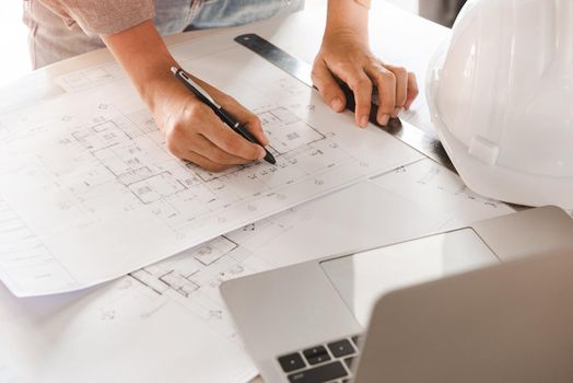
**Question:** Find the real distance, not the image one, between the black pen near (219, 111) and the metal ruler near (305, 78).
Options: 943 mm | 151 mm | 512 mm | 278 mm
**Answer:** 151 mm

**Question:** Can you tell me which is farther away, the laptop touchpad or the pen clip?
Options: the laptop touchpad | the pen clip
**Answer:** the pen clip

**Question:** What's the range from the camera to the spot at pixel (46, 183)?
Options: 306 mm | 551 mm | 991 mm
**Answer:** 991 mm

